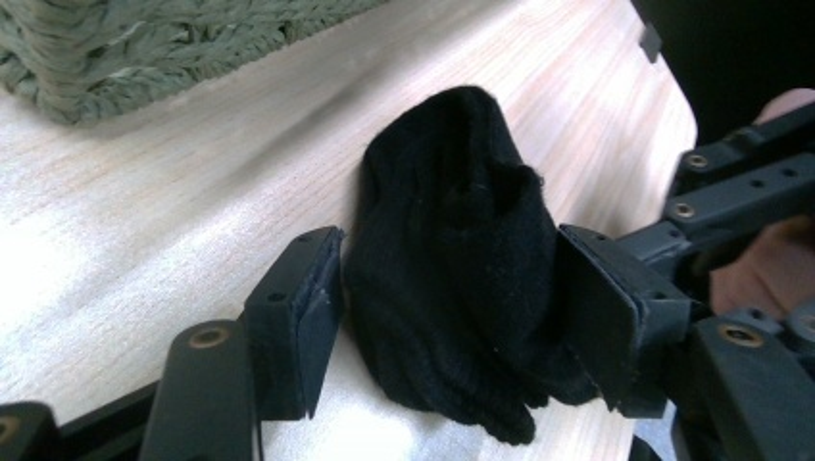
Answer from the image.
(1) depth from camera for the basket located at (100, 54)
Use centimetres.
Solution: 6.7 centimetres
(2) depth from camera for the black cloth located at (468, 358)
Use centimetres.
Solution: 8.7 centimetres
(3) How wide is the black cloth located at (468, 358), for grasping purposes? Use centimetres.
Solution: 4.5 centimetres
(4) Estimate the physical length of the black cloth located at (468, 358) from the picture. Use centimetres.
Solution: 7.8 centimetres
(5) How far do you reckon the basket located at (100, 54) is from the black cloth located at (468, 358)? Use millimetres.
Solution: 86 millimetres
